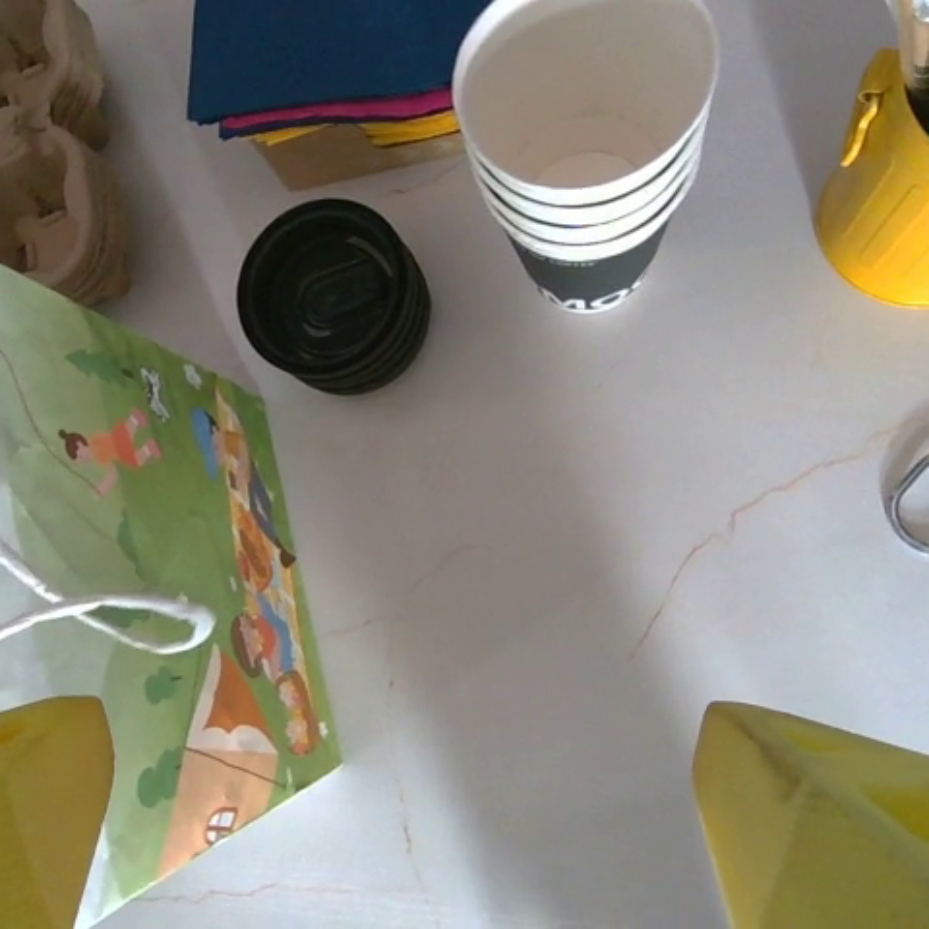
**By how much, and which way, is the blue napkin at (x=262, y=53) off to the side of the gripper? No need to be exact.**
left by 73 millimeters

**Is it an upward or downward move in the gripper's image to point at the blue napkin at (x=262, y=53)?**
up

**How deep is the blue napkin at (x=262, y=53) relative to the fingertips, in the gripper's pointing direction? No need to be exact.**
approx. 379 millimeters

